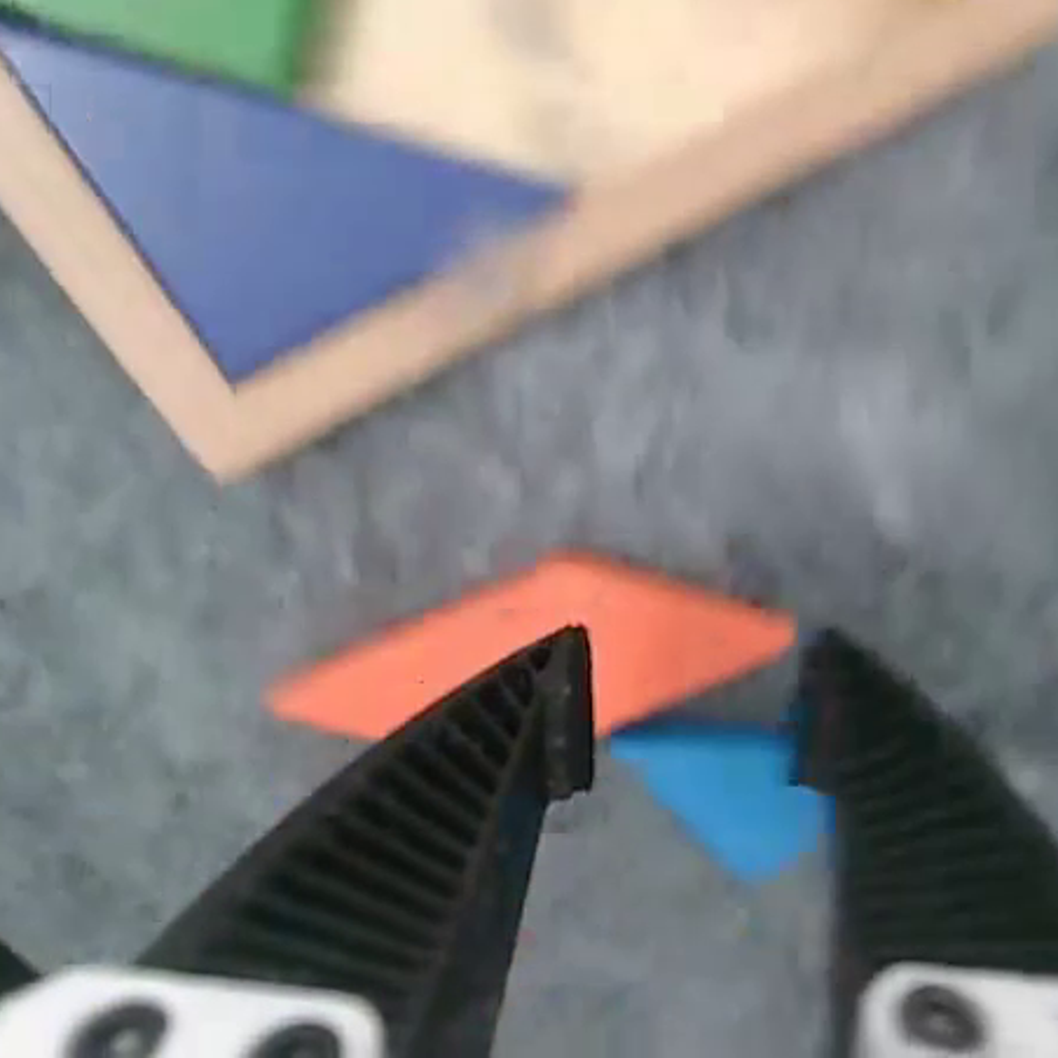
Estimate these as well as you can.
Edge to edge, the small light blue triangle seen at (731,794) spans 2.2 cm.
